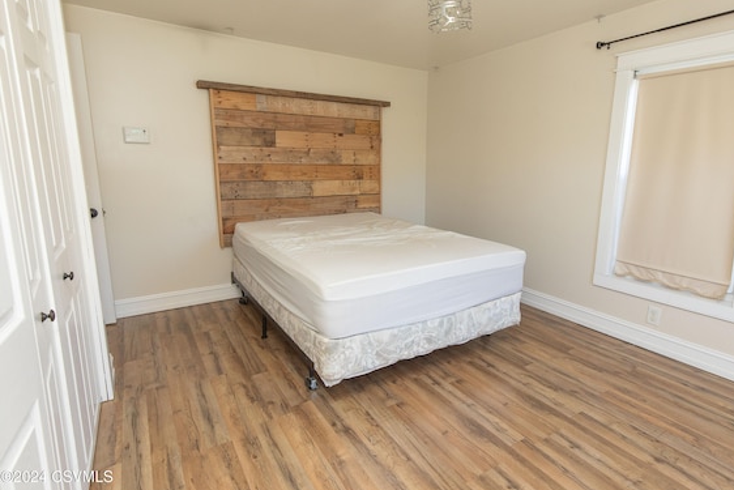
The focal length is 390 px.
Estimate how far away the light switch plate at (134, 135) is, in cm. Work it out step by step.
Edges: (122, 135), (150, 135)
Actual size ~ 21.5 cm
Size in the image = 150 - 122 = 28 px
Depth = focal length * actual size / size in the image = 390 * 21.5 / 28 = 299.5 cm
